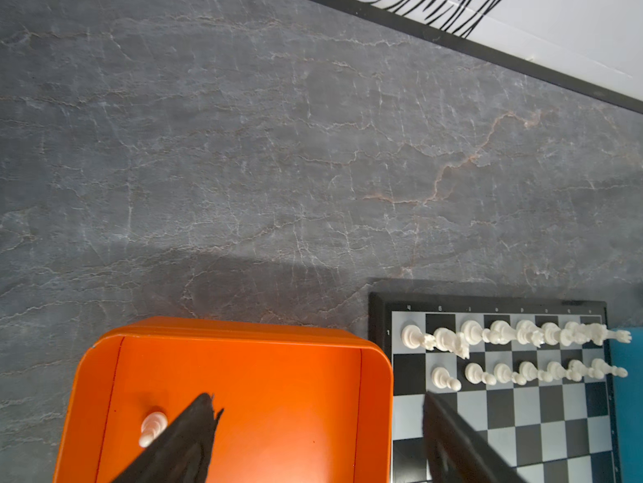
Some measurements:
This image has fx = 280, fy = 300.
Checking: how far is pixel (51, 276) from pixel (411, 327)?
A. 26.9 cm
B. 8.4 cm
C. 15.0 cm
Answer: A.
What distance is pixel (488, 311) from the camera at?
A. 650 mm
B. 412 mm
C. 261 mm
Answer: C.
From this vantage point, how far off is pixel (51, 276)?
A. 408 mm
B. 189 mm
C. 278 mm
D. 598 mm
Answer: B.
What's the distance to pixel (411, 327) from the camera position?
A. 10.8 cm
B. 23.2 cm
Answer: B.
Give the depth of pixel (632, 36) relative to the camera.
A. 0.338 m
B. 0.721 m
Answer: A.
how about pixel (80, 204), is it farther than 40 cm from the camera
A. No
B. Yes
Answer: A.
